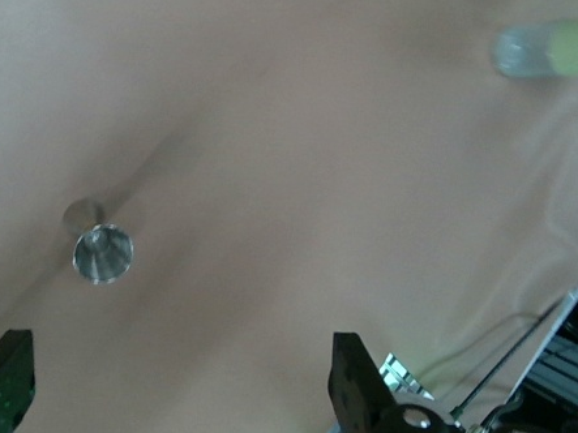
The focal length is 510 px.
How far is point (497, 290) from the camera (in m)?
0.756
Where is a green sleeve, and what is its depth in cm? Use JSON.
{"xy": [565, 48], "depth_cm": 61.5}
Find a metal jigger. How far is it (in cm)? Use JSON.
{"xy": [102, 251], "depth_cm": 40.8}
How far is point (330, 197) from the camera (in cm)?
62.3
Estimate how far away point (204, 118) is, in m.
0.548
